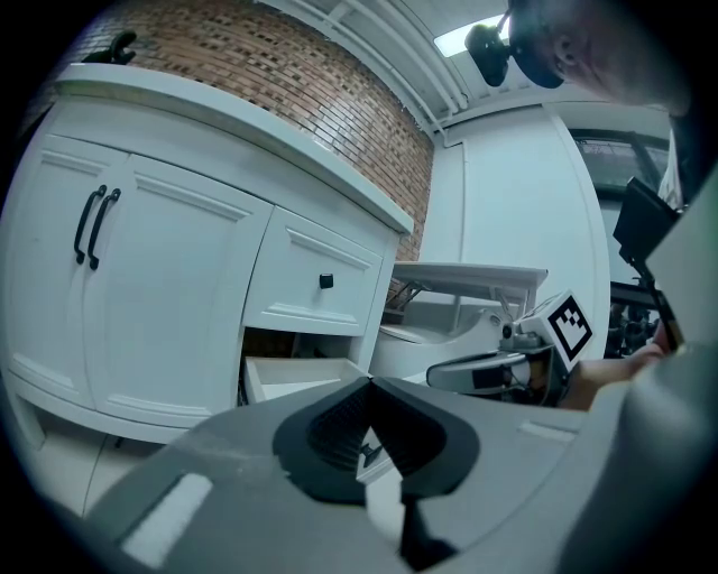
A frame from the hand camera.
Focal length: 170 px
Q1. Along the viewing direction, how far away is the point at (352, 353), in cm? Digits only.
A1. 45

Q2. The point at (407, 163) and the point at (310, 397): which is further from the camera?
A2. point at (407, 163)

Q3. what is distance of the point at (416, 394) to the camera
Report lengths in cm. Digits only.
A3. 8

Q4. Does the point at (450, 281) sit beyond the 160 centimetres mark from the camera?
A4. No

